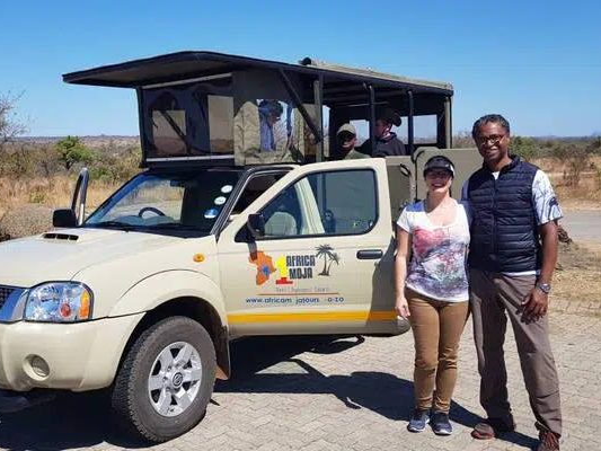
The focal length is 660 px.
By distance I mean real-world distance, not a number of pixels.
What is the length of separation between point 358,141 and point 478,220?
3820mm

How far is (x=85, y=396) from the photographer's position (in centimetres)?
529

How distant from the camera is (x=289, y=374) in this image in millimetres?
5777

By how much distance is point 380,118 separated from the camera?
7244 millimetres

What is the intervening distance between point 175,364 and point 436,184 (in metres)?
2.07

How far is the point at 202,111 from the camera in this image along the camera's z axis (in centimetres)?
552

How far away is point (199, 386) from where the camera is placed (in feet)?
14.7

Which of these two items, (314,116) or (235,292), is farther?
(314,116)

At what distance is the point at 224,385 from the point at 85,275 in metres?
1.99

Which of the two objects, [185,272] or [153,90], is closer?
[185,272]

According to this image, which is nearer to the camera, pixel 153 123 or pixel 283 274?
pixel 283 274

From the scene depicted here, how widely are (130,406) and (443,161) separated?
2474 millimetres

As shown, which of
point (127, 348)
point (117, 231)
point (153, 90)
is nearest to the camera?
point (127, 348)

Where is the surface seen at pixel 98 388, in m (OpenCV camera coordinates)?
(-1.23, 0.99, 3.97)

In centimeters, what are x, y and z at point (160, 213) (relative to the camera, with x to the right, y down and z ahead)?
(-116, -10, 543)

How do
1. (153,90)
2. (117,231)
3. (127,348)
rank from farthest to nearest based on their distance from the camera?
(153,90) > (117,231) > (127,348)

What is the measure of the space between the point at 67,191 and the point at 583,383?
945 inches

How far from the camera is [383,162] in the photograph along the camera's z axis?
16.9 ft

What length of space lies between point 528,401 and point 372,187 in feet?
6.51

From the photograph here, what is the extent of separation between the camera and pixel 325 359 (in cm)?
619

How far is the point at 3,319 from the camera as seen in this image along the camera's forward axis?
388 cm

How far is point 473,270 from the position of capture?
428cm

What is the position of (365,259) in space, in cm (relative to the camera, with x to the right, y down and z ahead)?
(47, 25, 481)
